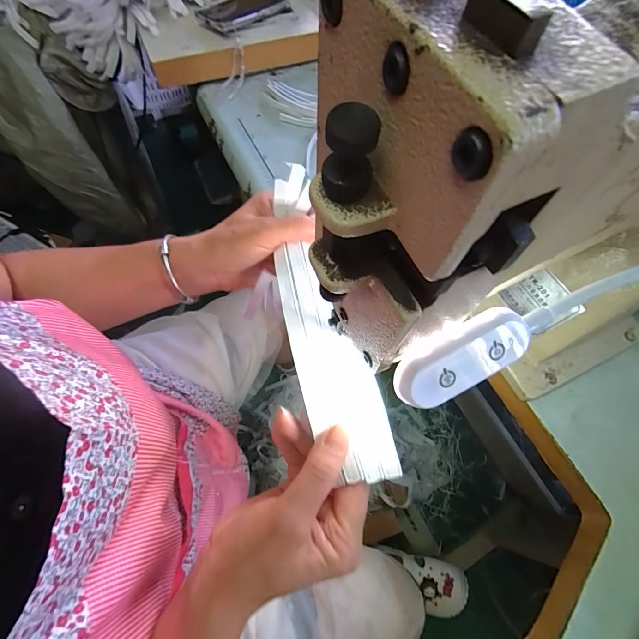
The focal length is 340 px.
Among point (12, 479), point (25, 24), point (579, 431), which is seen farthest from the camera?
point (25, 24)

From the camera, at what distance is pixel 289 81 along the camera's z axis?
23.12 inches

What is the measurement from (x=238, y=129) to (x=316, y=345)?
0.46m

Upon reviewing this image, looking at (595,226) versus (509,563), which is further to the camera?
(509,563)

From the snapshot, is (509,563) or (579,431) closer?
(579,431)

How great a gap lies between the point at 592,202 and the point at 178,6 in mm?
738

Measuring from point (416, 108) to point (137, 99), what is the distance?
1882mm

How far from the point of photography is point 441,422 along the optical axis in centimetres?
108.7

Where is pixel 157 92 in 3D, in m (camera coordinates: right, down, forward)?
(-0.699, -0.982, 1.479)

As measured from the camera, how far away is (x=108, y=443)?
0.18 metres

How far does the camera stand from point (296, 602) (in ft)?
1.35

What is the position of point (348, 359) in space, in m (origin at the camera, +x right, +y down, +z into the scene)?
(0.021, 0.029, 0.245)

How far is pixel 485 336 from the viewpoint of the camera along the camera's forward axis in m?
0.18

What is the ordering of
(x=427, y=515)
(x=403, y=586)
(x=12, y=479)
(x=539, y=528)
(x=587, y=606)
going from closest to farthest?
1. (x=12, y=479)
2. (x=587, y=606)
3. (x=403, y=586)
4. (x=539, y=528)
5. (x=427, y=515)

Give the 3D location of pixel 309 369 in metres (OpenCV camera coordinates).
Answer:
(-0.007, 0.037, 0.250)

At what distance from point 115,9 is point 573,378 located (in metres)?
0.85

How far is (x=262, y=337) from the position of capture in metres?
0.58

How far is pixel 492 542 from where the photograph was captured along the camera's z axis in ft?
2.83

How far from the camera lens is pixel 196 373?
520 millimetres

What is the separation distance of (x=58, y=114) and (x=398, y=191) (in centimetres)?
76.6

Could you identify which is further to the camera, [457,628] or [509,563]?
[457,628]

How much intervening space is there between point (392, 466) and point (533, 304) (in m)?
0.27

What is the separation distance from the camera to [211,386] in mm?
530
